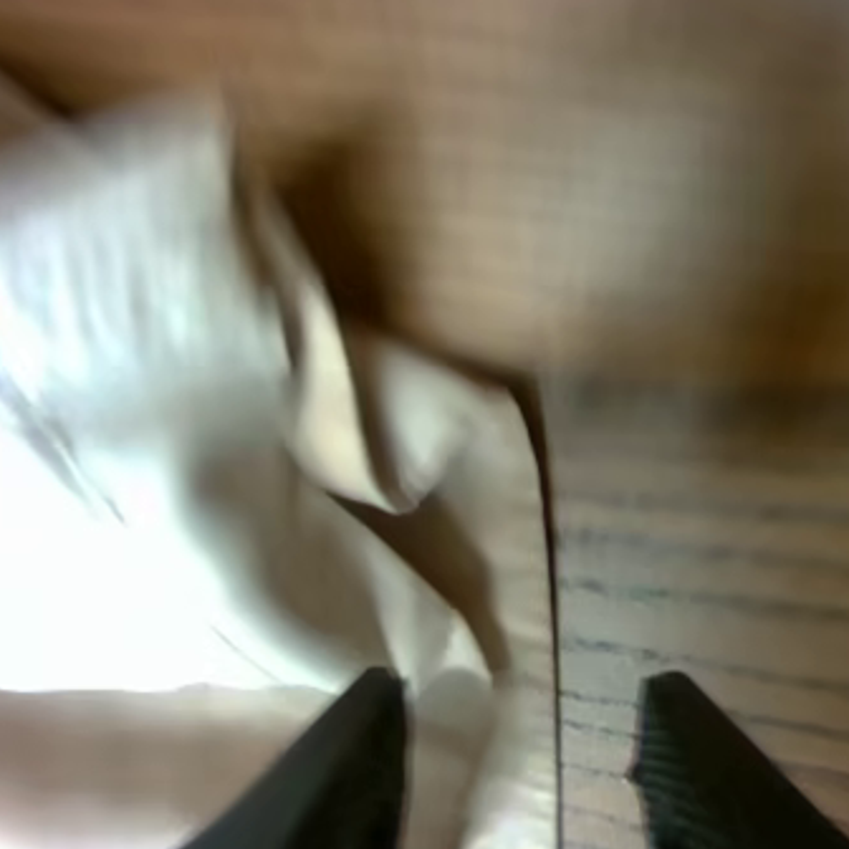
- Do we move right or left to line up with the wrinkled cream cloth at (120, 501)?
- left
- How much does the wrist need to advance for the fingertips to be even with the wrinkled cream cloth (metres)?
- roughly 0.050m
